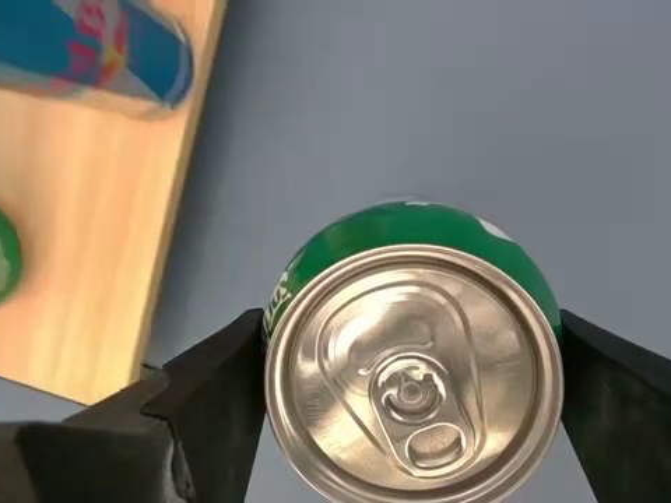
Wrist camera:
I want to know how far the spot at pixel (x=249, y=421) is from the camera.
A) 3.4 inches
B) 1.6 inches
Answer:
A) 3.4 inches
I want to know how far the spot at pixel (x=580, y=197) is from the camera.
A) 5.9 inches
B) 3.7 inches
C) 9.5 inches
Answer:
C) 9.5 inches
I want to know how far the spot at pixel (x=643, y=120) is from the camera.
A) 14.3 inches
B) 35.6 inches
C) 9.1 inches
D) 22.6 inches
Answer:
C) 9.1 inches
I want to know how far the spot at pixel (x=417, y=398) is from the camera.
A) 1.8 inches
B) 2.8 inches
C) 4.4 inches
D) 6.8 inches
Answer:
B) 2.8 inches
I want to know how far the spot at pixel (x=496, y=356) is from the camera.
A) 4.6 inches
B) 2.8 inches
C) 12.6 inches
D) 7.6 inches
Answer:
B) 2.8 inches
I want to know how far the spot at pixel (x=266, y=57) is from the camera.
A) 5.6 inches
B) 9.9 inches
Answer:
B) 9.9 inches
